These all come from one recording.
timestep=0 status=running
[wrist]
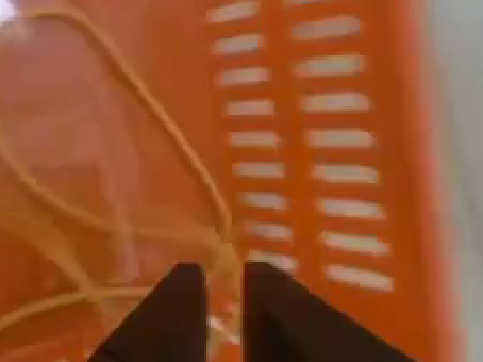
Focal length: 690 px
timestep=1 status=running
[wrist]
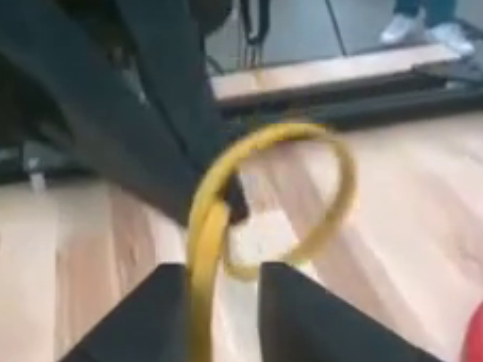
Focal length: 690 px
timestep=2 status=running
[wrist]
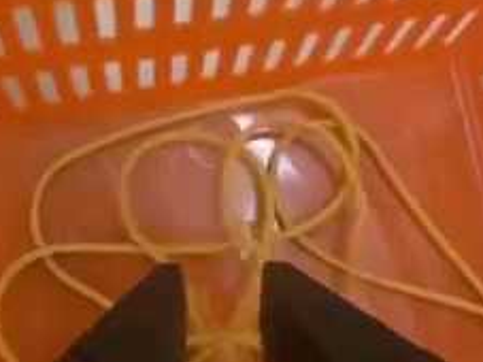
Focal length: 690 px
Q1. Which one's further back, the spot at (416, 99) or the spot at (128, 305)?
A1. the spot at (416, 99)

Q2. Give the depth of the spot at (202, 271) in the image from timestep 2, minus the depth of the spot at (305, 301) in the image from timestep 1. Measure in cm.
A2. 6.3 cm

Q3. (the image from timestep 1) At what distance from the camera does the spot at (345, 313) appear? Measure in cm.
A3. 8.8 cm

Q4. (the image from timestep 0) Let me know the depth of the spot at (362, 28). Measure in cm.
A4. 13.0 cm

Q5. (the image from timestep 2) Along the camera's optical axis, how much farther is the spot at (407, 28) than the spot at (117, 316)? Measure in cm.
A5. 6.8 cm

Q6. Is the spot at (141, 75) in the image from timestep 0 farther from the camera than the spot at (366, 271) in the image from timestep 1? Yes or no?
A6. no

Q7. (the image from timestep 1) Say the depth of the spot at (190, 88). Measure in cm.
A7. 12.1 cm

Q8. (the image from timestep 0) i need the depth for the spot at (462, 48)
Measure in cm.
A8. 20.8 cm

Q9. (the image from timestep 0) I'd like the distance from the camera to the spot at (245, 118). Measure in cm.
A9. 15.9 cm

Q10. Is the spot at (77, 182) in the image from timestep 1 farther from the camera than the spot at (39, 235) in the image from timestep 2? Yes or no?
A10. yes

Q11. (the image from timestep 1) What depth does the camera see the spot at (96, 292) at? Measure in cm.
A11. 45.9 cm

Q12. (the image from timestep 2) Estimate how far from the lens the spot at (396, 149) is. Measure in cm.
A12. 16.7 cm

